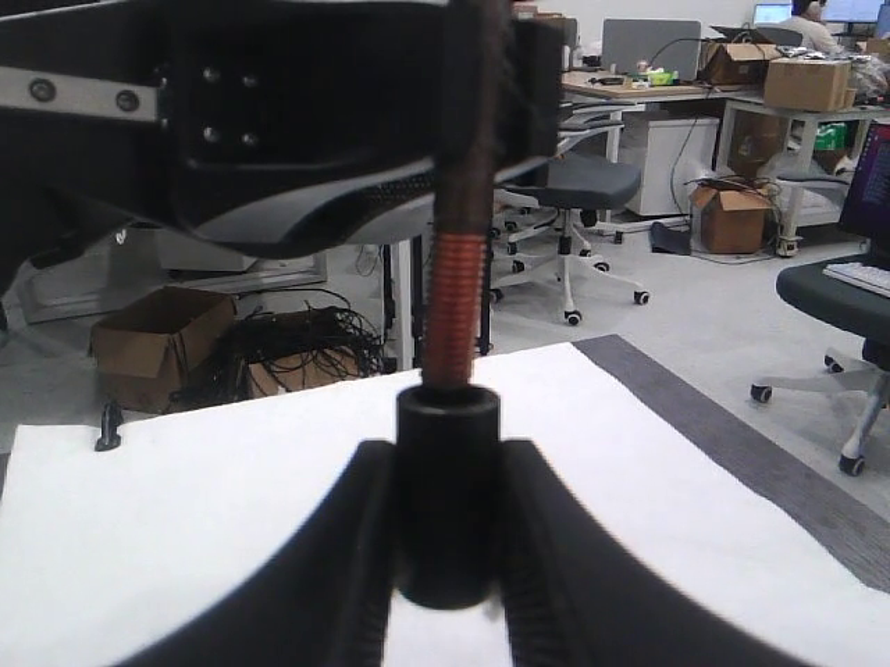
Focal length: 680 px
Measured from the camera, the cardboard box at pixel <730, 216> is 324.3 cm away.
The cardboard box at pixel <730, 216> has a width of 32.4 cm.
